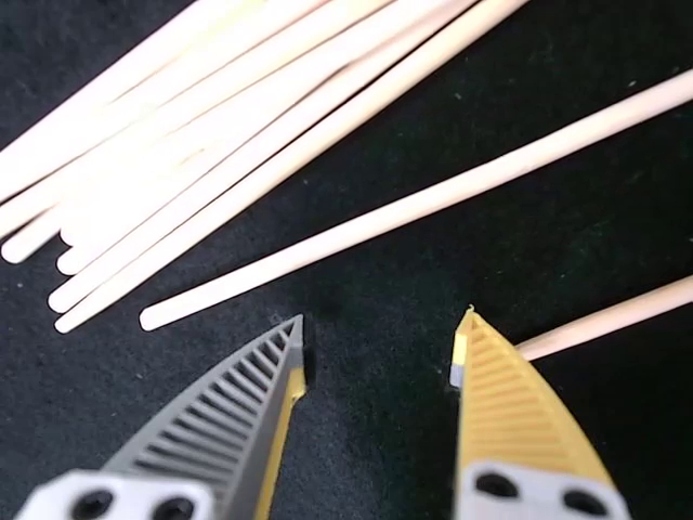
Depth reading at pixel (275, 446)? -> Somewhere near 10 cm.
Let me know whether pixel (540, 164) is farther from the camera than 24 cm. (yes/no) -> No
between pixel (574, 483) and pixel (37, 402) which is further from camera -> Farther: pixel (37, 402)
Range to pixel (42, 228)? -> About 12 cm from the camera.
How far from the camera would you say pixel (369, 141) is? -> It's about 12 cm away.
Tell me how far into the scene pixel (434, 288) sits, measured from the camera. -> Maybe 13 cm.
